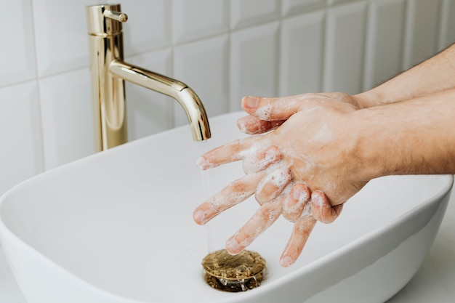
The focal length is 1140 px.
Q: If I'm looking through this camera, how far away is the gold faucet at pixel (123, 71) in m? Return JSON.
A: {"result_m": 1.27}
